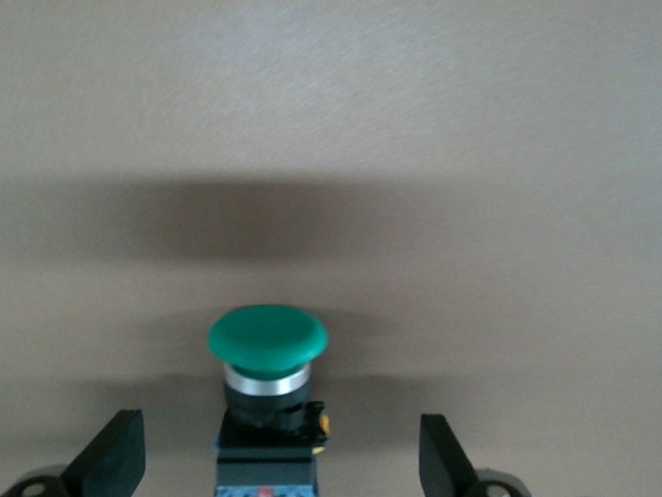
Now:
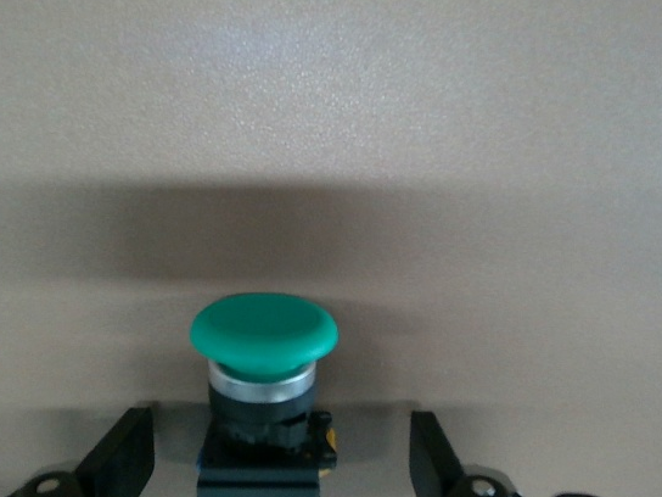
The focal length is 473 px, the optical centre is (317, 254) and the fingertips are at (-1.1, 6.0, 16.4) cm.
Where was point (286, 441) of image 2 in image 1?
[287, 426]
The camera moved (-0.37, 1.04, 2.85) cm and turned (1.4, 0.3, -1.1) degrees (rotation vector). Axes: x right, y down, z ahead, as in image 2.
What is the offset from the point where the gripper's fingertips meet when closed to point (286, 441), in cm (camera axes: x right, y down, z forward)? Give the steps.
In image 1: (287, 426)
Lens distortion: small
Corrected for the turn = (287, 426) rotated by (-1.4, -0.3, 1.1) degrees = (281, 439)
Parallax in x = 281 − 286 = -5 px, too small to triangulate
Estimated depth ≈ 12.2 cm
Right of the camera = (x − centre x) × depth / focal length = (286 − 317) × 12.2 / 473 = -0.8 cm
Down from the camera = (y − centre y) × depth / focal length = (441 − 254) × 12.2 / 473 = 4.8 cm
Offset = (right, down, depth) − fingertips = (-0.8, 4.8, 12.2) − (-1.1, 6.0, 16.4) = (0.3, -1.2, -4.2) cm
If I closed now, would that point be between the fingertips? maybe
